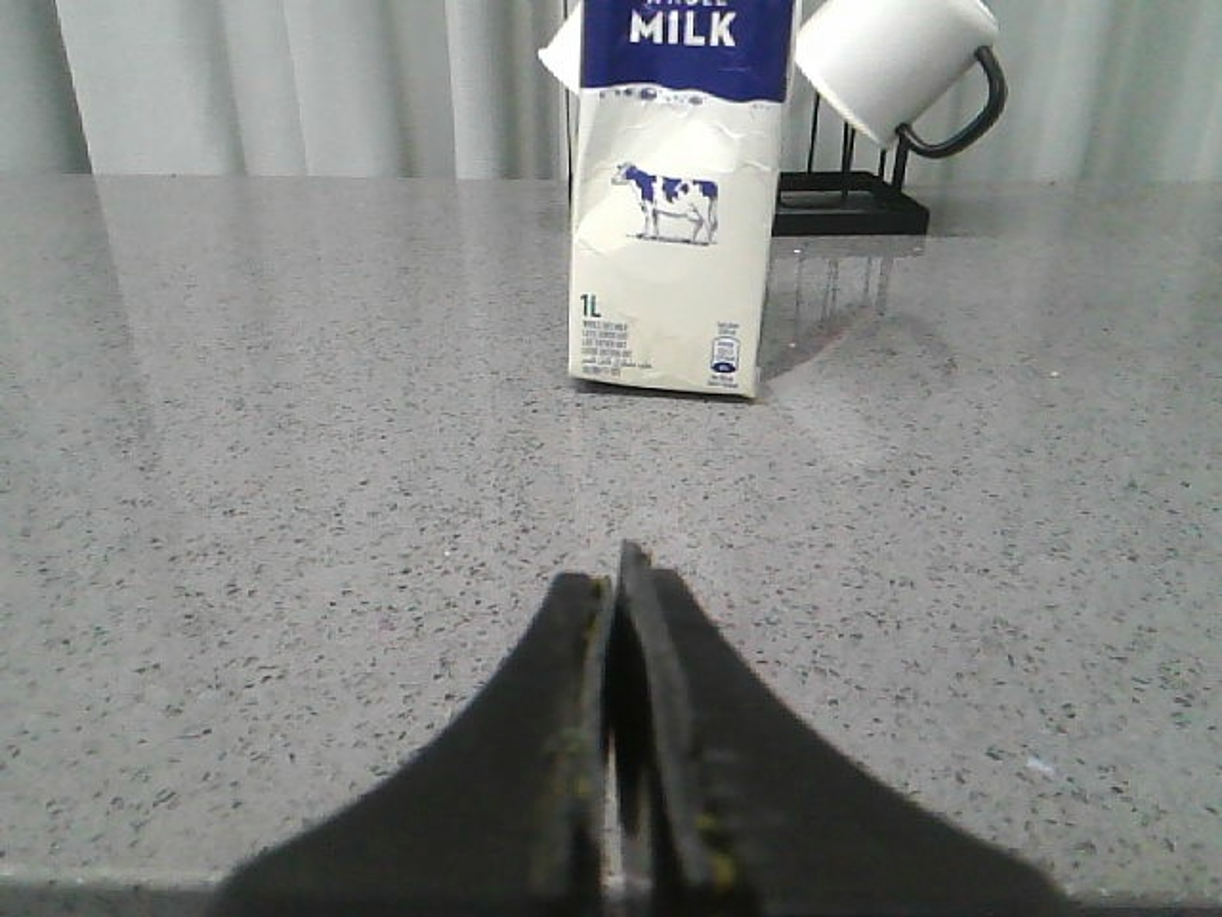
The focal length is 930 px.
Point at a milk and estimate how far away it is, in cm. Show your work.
Position in the image: (684, 77)
Opposite edges: (575, 181), (775, 199)
Size in pixels = √((775 − 575)² + (199 − 181)²) = 201 px
Real size ≈ 7.1 cm
Depth = focal length × real size / size in pixels = 930 × 7.1 / 201 = 32.9 cm
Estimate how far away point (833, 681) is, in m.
0.220
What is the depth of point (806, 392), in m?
0.370
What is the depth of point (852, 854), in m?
0.061
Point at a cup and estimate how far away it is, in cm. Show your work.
Position in the image: (881, 58)
Opposite edges: (810, 79), (1003, 79)
Size in pixels = 1003 − 810 = 193 px
Real size ≈ 10.6 cm
Depth = focal length × real size / size in pixels = 930 × 10.6 / 193 = 51.1 cm
